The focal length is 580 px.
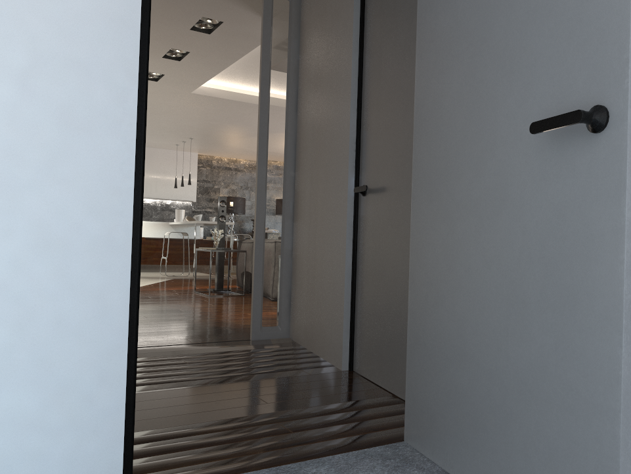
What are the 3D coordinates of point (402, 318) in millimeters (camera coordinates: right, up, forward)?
(388, -365, 2562)

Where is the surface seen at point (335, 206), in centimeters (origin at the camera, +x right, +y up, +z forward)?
(11, 17, 331)

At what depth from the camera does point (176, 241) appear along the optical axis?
11940 millimetres

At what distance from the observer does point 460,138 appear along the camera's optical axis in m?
1.71

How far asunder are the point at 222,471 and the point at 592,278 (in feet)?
3.90

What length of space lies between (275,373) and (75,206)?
5.90 feet

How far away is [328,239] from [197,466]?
1808mm

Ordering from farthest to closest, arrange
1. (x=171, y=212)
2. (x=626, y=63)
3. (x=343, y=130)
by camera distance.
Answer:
1. (x=171, y=212)
2. (x=343, y=130)
3. (x=626, y=63)

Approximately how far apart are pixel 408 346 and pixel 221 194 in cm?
1146

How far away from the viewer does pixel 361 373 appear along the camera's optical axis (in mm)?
2988

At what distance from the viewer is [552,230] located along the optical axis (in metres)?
1.31

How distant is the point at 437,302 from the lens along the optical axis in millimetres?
1803

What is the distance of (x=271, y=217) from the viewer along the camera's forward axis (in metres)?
4.10

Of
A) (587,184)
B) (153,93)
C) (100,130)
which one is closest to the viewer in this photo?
(587,184)

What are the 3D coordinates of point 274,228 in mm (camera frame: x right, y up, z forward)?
(-282, 60, 4119)

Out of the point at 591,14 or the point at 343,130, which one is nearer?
the point at 591,14

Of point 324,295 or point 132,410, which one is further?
point 324,295

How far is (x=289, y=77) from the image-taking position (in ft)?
13.6

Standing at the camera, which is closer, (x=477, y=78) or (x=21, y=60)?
(x=21, y=60)

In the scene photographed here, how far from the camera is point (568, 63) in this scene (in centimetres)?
128

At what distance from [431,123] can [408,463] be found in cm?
109

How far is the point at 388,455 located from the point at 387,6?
209cm

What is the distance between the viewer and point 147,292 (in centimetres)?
746
